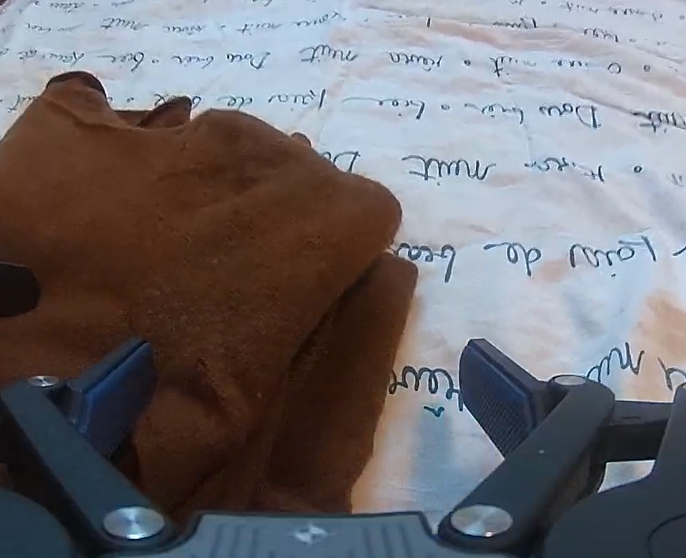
[request] Is point 188,478 more than 20 centimetres from where the picture was taken? Return a boolean.
[reply] false
[request] Is point 668,327 more than 10 centimetres from where the picture was taken? Return a boolean.
[reply] true
[request] Is point 622,101 more than 65 centimetres from where the picture was taken? Return a boolean.
[reply] false
